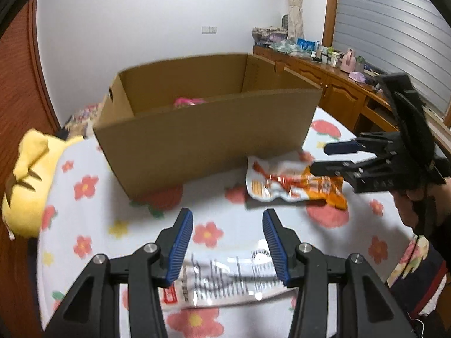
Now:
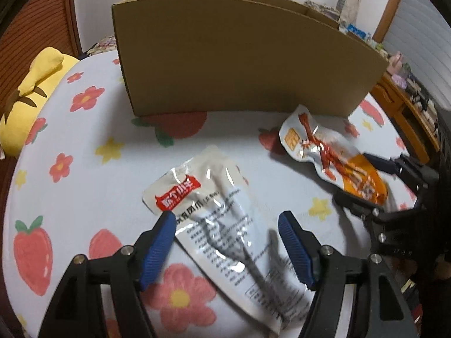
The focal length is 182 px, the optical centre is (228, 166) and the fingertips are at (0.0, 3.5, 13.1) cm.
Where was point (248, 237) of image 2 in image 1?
[233, 269]
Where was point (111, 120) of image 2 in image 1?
[113, 205]
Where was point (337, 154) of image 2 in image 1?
[292, 176]
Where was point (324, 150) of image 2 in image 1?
[282, 180]
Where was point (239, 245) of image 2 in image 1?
[227, 276]
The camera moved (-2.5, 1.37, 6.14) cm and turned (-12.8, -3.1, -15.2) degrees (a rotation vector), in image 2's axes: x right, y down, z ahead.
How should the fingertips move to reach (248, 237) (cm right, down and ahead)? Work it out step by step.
In image 1: (233, 269)
Lens distortion: too large to triangulate
Depth ≈ 12.5 cm
Right of the camera ≈ 1.5 cm
Down from the camera ≈ 5.2 cm
From the fingertips = (right, down, depth) - fingertips = (1.5, 5.2, 12.5) - (0.0, 3.5, 13.1) = (1.5, 1.7, -0.6) cm
Is that point where the fingertips would close? maybe
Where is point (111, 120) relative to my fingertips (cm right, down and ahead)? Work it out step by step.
In image 1: (113, 205)
Lens distortion: too large to triangulate
Depth ≈ 16.7 cm
Right of the camera ≈ -13.0 cm
Down from the camera ≈ -5.1 cm
From the fingertips = (right, down, depth) - fingertips = (-13.0, -5.1, 16.7) - (0.0, 3.5, 13.1) = (-13.0, -8.6, 3.6) cm
Is that point where the fingertips would close? no
